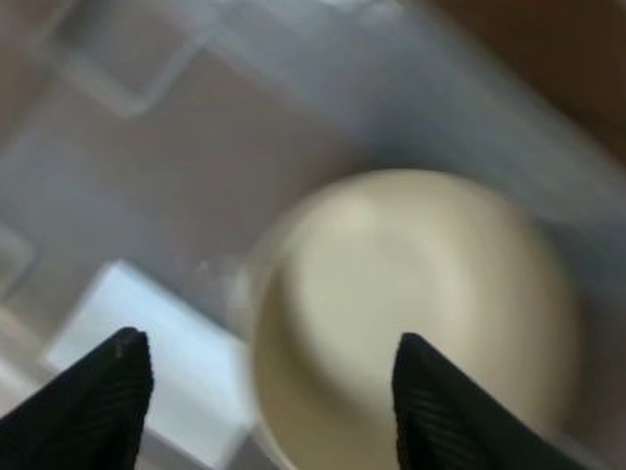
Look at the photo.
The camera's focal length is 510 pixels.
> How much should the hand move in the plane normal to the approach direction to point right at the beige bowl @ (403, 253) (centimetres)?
right 8.4, down 9.6
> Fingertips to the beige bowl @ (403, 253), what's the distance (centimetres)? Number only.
23.3
